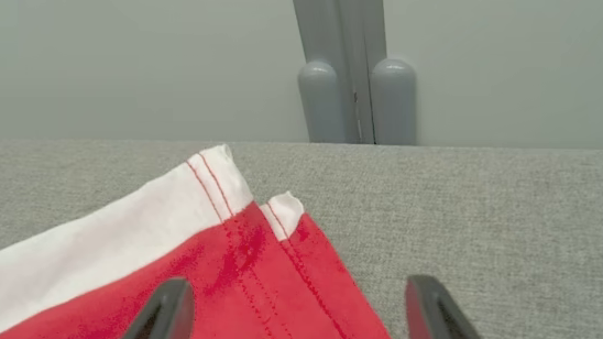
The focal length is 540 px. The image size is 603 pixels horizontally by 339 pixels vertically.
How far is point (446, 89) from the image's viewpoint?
1.589 feet

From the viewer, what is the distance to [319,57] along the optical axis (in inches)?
19.51

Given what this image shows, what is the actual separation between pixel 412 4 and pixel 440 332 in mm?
388

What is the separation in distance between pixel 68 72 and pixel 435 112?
37.0 centimetres

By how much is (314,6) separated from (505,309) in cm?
34.8

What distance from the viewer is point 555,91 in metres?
0.462

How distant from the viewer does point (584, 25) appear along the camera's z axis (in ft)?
1.387

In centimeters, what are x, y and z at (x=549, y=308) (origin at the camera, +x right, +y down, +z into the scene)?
(7.8, 4.4, 16.9)

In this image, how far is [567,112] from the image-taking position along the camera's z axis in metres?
0.471

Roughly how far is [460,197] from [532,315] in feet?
0.200

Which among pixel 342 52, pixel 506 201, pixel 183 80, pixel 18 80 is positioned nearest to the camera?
pixel 506 201

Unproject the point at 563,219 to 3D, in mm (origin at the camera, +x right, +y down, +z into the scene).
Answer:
(96, 19, 201)

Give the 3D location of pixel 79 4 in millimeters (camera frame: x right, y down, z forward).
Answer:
(-204, -150, 518)

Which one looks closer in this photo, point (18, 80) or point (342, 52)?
point (342, 52)

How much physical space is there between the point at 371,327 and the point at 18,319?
0.116 meters

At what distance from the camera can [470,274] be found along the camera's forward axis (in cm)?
18.5

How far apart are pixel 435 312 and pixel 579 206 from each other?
13.4 cm

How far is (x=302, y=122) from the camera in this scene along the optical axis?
54.3cm

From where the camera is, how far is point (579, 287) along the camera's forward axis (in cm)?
17.4

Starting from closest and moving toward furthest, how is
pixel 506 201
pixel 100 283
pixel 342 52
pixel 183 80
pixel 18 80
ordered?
pixel 100 283 → pixel 506 201 → pixel 342 52 → pixel 183 80 → pixel 18 80

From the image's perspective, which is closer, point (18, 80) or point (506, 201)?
point (506, 201)

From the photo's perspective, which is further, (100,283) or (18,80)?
(18,80)

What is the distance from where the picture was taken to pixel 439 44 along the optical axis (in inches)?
18.08
